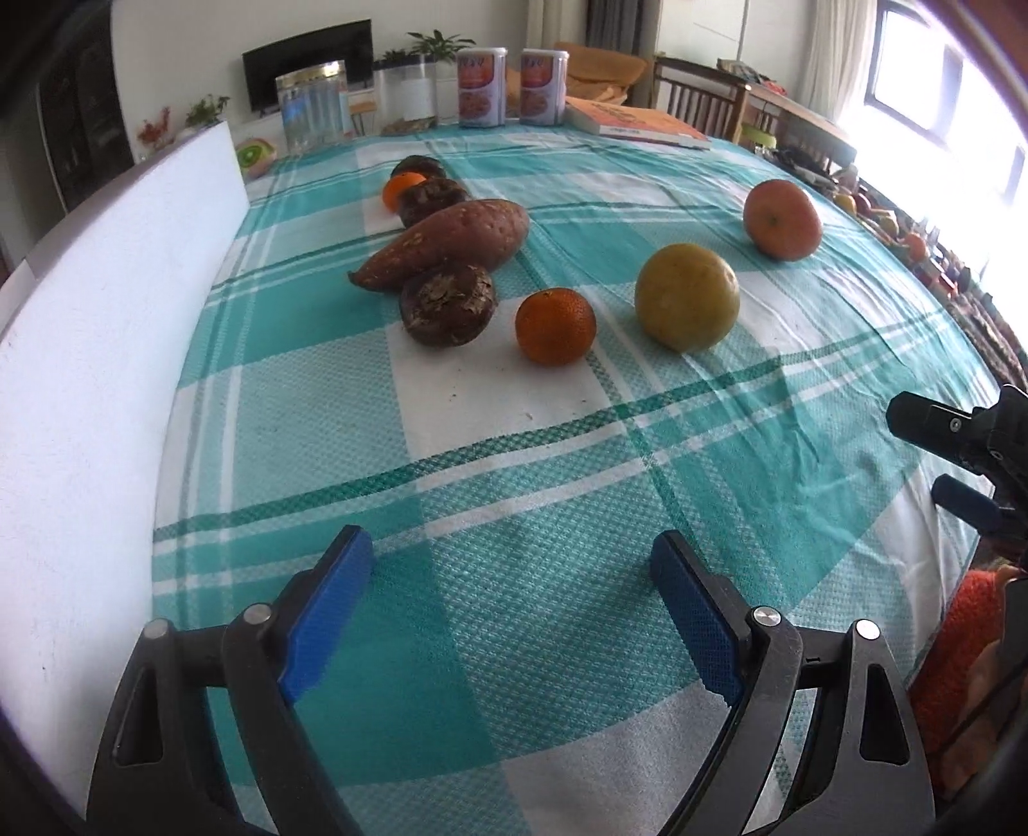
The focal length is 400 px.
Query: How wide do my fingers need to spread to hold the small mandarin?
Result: 3.2 centimetres
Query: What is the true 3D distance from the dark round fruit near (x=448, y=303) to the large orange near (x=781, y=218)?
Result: 25.7 centimetres
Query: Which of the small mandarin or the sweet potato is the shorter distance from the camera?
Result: the small mandarin
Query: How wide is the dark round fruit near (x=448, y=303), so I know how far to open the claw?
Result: 4.0 centimetres
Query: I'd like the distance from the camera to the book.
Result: 42.0 centimetres
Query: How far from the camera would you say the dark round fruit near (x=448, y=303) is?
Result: 15.1 centimetres
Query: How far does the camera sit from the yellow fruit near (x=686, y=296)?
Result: 14.5 centimetres
